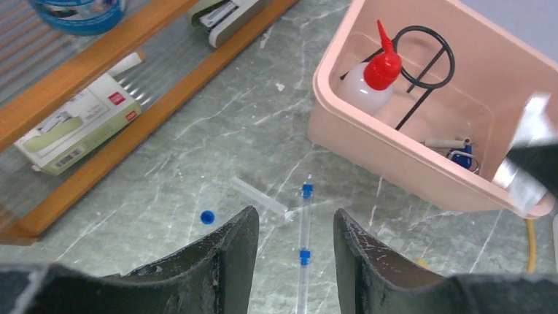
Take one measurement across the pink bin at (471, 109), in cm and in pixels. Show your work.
Real size: about 22.9 cm
Edge pixels: (396, 184), (484, 18)
Size in the image = sqrt((484 - 396)^2 + (184 - 18)^2) = 188 px
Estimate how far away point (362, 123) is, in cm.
29.8
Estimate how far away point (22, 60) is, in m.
0.324
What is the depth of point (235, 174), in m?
0.401
